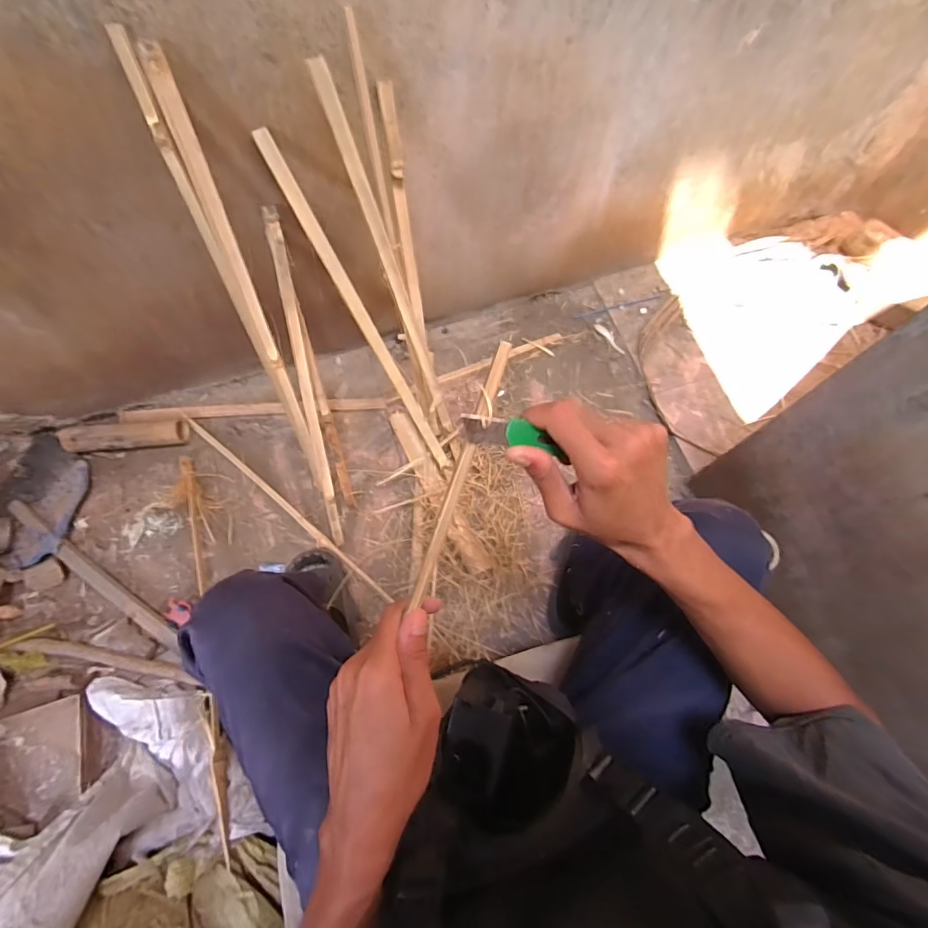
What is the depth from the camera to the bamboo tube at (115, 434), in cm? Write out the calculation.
Edge pixels: (59, 441), (189, 432)
Actual size across the line of sight ≈ 29.0 cm
Apparent size = √((189 − 59)² + (441 − 432)²) = 130 px
Focal length ≈ 490 px
Distance = focal length × actual size ÷ apparent size = 490 × 29.0 ÷ 130 = 109.3 cm
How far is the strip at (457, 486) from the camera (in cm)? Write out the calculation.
Edge pixels: (507, 342), (414, 608)
Actual size across the line of sight ≈ 19.0 cm
Apparent size = √((507 − 414)² + (608 − 342)²) = 282 px
Distance = focal length × actual size ÷ apparent size = 490 × 19.0 ÷ 282 = 33.0 cm
